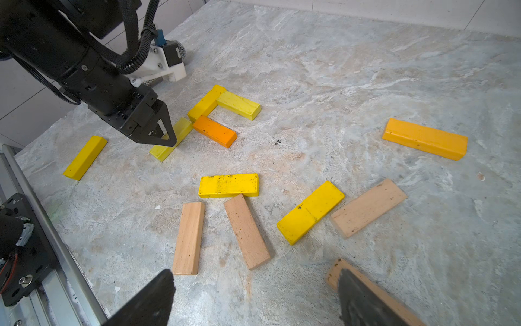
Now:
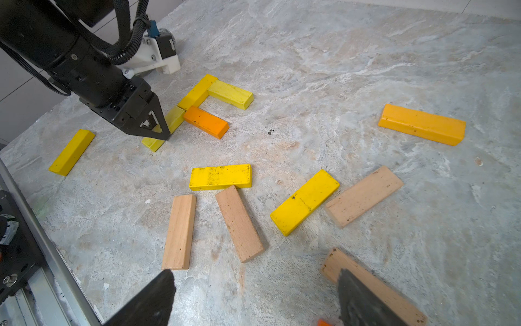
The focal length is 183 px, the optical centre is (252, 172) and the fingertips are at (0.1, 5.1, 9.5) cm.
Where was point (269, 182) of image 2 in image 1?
[276, 191]
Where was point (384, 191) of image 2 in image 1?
[388, 203]
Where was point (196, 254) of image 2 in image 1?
[204, 261]
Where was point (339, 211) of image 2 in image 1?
[343, 222]
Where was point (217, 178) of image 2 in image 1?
[225, 186]
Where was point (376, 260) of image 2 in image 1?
[380, 271]
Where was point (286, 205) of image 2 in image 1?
[292, 214]
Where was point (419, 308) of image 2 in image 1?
[422, 319]
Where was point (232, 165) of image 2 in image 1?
[239, 174]
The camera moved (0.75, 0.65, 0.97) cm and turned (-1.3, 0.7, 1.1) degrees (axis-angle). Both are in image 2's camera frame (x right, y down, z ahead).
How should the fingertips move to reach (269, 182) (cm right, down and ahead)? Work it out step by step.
Same point in image 1: (276, 191)
Lens distortion: small
Corrected for the turn = (276, 191) rotated by (1.3, -0.7, -1.1) degrees = (274, 186)
Disparity in x = 274 - 269 = 5 px, too small to triangulate
Depth: about 26.2 cm
Right of the camera = (x - centre x) * depth / focal length = (269 - 252) * 26.2 / 183 = 2.4 cm
Down from the camera = (y - centre y) * depth / focal length = (182 - 172) * 26.2 / 183 = 1.4 cm
From the fingertips = (right, down, depth) - fingertips = (2.4, 1.4, 26.2) - (0.1, 5.1, 9.5) = (2.3, -3.7, 16.7) cm
Between the fingers? no
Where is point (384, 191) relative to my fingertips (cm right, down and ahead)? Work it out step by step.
Same point in image 1: (388, 203)
Lens distortion: small
Corrected for the turn = (388, 203) rotated by (1.3, -0.7, -1.1) degrees = (385, 196)
Disparity in y = 196 - 191 = 5 px, too small to triangulate
Depth: about 21.5 cm
Right of the camera: about 15.6 cm
Down from the camera: about 2.1 cm
From the fingertips = (right, down, depth) - fingertips = (15.6, 2.1, 21.5) - (0.1, 5.1, 9.5) = (15.5, -3.0, 12.0) cm
Between the fingers? no
